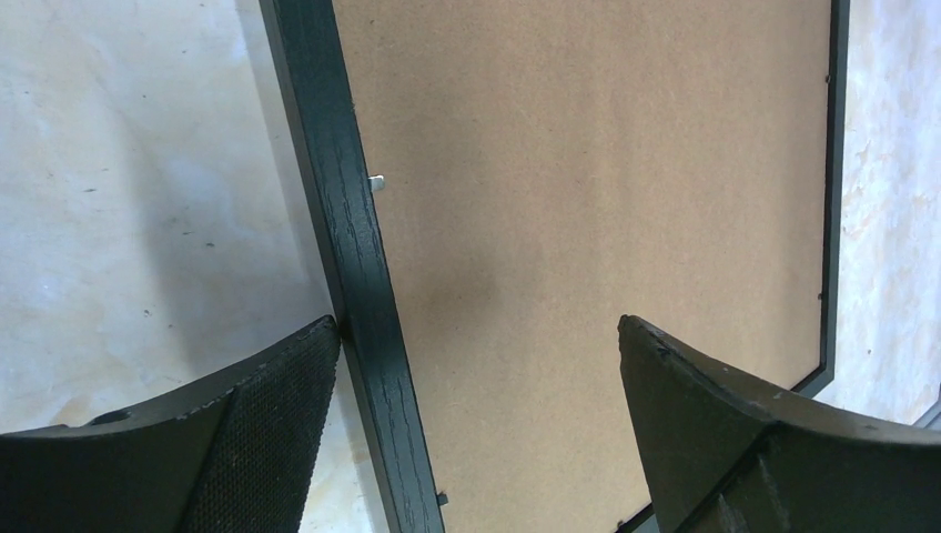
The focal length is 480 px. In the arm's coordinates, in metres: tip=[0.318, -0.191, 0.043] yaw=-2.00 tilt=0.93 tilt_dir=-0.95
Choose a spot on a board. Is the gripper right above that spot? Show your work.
Board: at (600, 166)
Spot straight below the gripper: (441, 316)
Offset right in the picture ≈ 0.077 m
Offset up in the picture ≈ 0.056 m
Picture right, in the arm's axes = (cos(yaw), sin(yaw)) = (cos(-2.00), sin(-2.00)) = (-0.416, -0.909)
Picture up, in the arm's axes = (-sin(yaw), cos(yaw)) = (0.909, -0.416)
Move = offset right × picture right + offset up × picture up = 0.077 × (-0.416, -0.909) + 0.056 × (0.909, -0.416) = (0.019, -0.093) m
New position = tip + move = (0.318, -0.191) + (0.019, -0.093) = (0.337, -0.284) m
Distance to move = √(0.019² + (-0.093)²) = 0.095 m
Lined up (within 0.02 m)? 0.095 ≥ 0.02, so no
